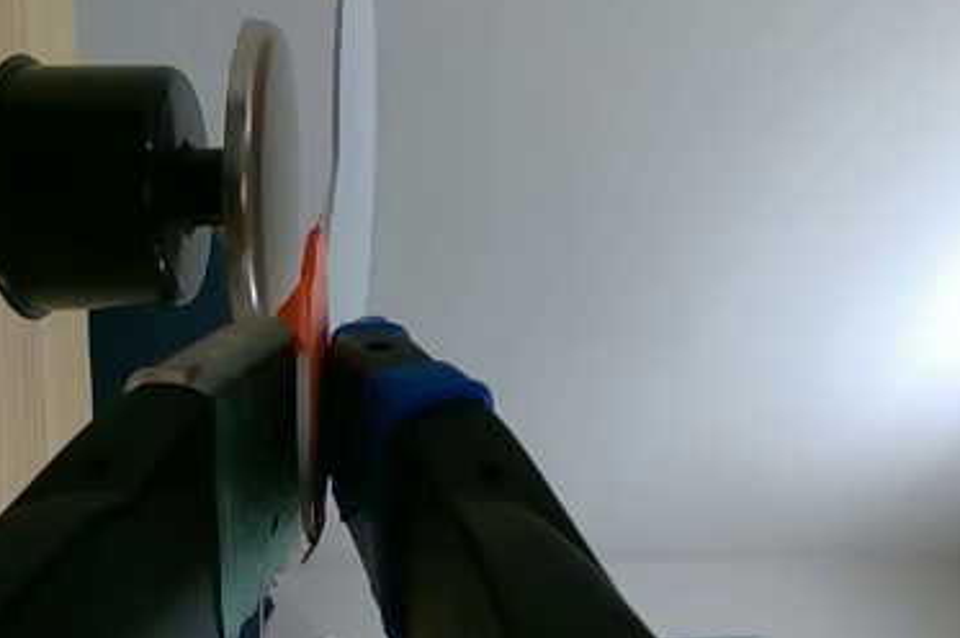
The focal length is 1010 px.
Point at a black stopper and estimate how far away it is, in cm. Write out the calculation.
Location: (96, 168)
Edge pixels: (97, 68), (97, 304)
Apparent size = 304 − 68 = 236 px
Real size ≈ 3.5 cm
Depth = focal length × real size / apparent size = 1010 × 3.5 / 236 = 15.0 cm
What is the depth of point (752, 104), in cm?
126.2
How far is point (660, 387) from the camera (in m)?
1.881
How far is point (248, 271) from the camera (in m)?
0.145
